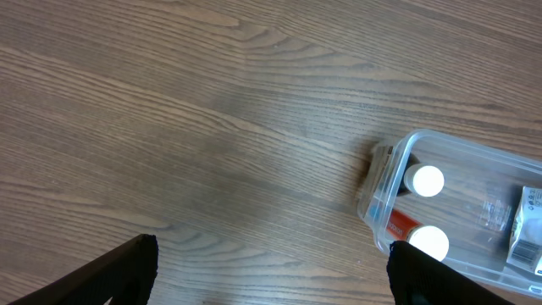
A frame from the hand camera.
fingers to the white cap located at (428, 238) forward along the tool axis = 10.7 cm
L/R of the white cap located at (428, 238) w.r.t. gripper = right
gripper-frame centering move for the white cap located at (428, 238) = right by 13.4 cm / down by 9.6 cm
